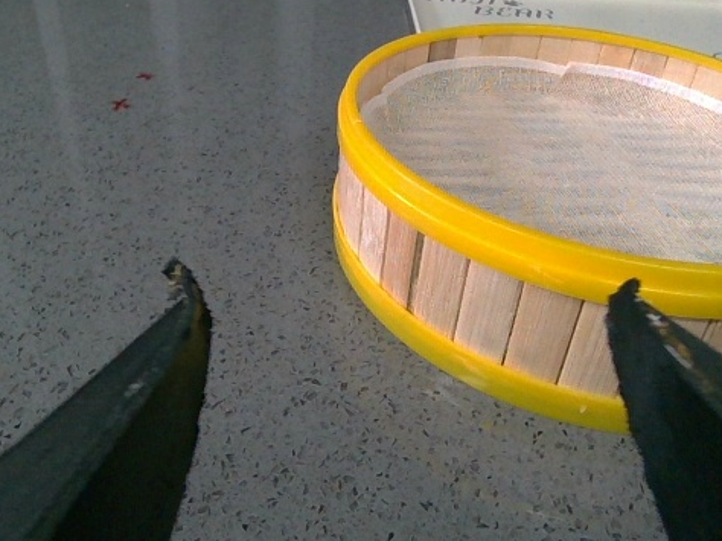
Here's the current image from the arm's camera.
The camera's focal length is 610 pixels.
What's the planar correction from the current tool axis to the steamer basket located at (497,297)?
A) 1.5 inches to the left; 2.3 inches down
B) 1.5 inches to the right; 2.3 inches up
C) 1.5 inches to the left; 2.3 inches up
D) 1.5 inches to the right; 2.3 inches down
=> D)
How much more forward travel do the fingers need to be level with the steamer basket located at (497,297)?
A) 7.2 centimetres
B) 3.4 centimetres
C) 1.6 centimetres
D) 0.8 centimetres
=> A)
